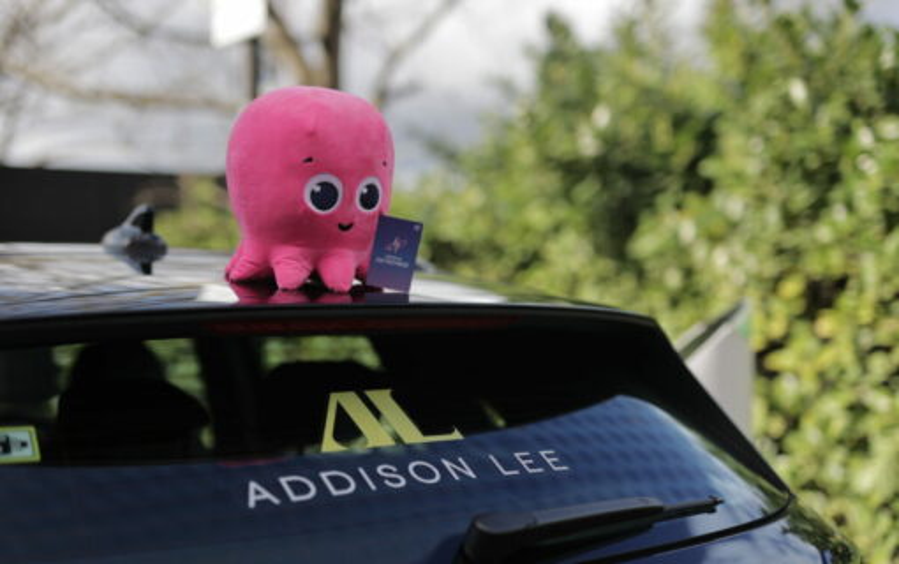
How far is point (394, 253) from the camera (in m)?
2.076
